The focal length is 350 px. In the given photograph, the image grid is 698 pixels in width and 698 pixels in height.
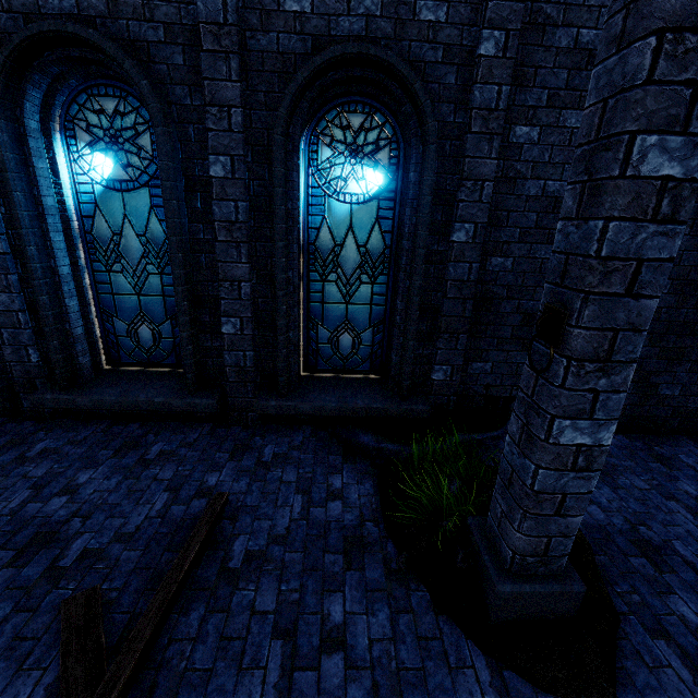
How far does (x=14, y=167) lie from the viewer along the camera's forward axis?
3918mm

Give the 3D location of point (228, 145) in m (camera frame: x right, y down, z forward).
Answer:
(-1.39, -2.35, 4.03)

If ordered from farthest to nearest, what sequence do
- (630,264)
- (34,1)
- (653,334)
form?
1. (653,334)
2. (34,1)
3. (630,264)

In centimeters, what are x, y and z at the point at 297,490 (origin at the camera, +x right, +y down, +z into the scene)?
(-61, 166, 411)

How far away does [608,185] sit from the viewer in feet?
5.98

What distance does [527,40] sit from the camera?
12.5 feet

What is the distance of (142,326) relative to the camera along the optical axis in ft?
17.1

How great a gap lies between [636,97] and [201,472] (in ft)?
16.3

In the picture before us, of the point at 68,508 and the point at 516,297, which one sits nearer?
the point at 68,508

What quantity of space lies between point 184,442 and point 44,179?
3.66 m

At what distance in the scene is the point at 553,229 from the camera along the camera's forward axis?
4512 mm

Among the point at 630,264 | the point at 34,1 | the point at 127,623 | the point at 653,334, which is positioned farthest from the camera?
the point at 653,334

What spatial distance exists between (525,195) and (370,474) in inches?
158

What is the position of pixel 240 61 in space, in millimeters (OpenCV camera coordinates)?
(-1176, -3115, 3783)

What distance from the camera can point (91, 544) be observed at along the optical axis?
3314 mm

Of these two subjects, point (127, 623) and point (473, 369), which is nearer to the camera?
point (127, 623)

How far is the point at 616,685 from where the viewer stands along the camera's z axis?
2.48 m

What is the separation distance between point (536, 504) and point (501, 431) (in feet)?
9.28

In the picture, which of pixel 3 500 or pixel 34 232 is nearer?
pixel 3 500

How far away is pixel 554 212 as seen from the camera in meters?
4.44

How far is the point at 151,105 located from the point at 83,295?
2739 mm

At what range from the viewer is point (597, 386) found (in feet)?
7.06

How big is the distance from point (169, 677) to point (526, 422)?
3042mm
